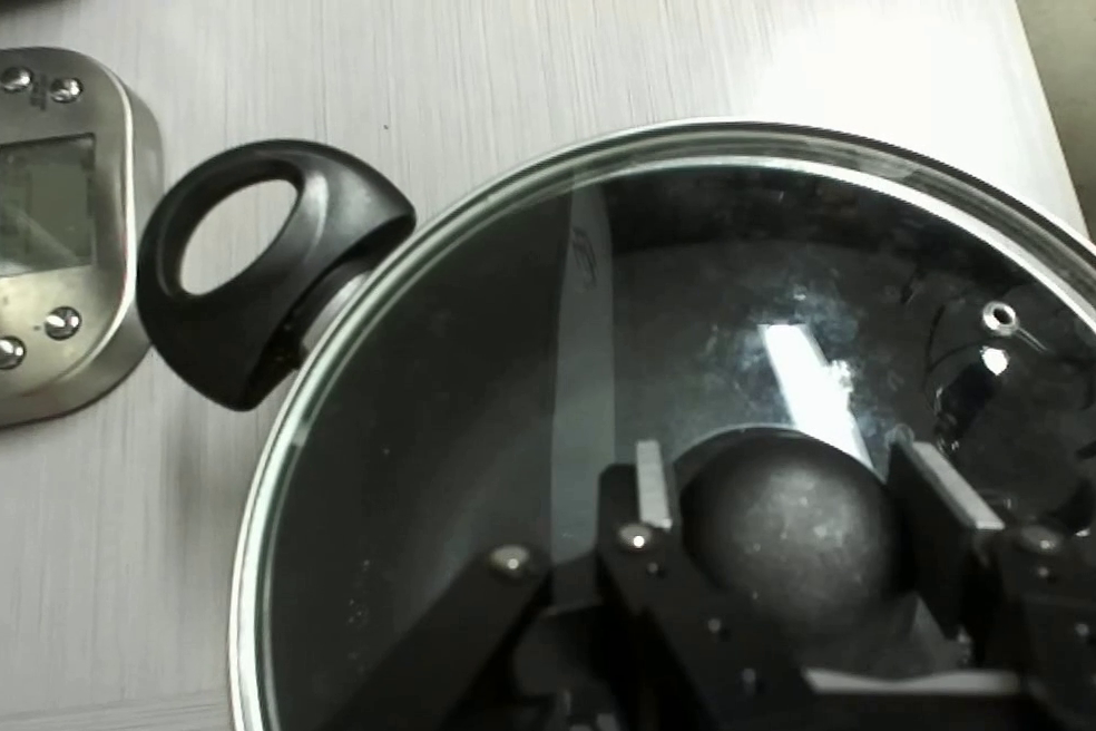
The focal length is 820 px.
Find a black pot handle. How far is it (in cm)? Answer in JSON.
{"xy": [224, 332], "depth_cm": 23.6}
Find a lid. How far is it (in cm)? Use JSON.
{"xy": [714, 280], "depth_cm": 23.2}
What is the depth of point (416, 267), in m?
0.227
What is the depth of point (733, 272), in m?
0.232
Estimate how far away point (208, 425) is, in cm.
34.2
